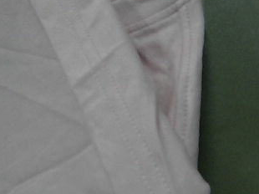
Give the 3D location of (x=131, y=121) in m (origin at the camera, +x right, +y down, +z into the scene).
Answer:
(0.001, 0.012, 0.186)

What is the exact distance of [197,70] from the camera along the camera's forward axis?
8.02 inches

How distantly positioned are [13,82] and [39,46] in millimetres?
25

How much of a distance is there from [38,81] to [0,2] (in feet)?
0.162

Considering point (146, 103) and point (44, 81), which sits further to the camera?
point (44, 81)

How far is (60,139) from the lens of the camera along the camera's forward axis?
8.47 inches

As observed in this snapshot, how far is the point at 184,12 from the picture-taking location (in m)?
0.205

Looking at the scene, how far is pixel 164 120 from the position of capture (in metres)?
0.187

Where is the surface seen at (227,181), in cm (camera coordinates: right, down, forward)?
(5.2, 4.4, 20.8)

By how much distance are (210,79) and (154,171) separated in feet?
0.198

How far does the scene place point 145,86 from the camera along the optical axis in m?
0.191

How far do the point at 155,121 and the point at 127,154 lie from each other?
0.020 meters

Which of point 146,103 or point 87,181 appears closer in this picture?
point 146,103

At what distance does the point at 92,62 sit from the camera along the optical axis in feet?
0.661

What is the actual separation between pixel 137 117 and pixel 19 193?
3.41 inches

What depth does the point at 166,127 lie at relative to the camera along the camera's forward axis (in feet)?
0.606

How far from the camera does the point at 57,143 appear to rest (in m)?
0.216

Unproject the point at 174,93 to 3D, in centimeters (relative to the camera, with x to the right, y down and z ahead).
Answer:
(2.4, -0.2, 20.5)

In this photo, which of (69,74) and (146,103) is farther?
(69,74)

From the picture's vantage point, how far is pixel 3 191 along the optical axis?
22.1 cm

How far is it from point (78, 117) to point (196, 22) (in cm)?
8.2
